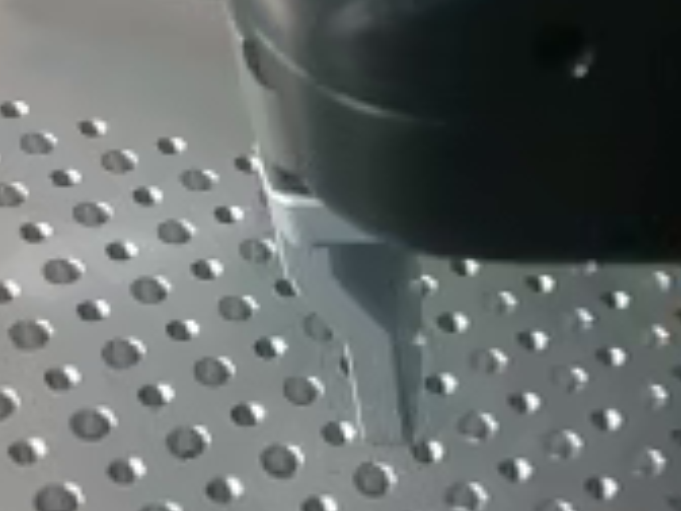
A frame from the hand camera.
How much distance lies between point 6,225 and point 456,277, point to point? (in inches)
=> Approx. 4.2 inches.
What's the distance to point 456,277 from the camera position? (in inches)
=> Approx. 12.2 inches.
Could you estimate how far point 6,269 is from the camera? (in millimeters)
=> Approx. 299 millimeters.
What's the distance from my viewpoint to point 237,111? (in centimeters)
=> Approx. 34.6 centimeters.
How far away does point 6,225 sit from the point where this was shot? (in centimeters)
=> Approx. 30.9 centimeters.
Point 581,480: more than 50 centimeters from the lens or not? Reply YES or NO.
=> NO.
